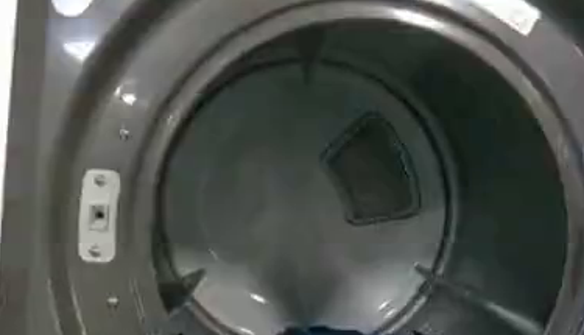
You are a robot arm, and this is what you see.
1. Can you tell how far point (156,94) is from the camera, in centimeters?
About 20.9 cm
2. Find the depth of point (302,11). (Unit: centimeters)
About 22.4 cm
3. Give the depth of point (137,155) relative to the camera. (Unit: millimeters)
About 208 mm
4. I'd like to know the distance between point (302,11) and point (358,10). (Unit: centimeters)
About 2.4 cm
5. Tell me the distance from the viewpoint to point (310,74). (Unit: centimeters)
About 26.2 cm
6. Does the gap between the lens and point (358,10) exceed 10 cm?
Yep
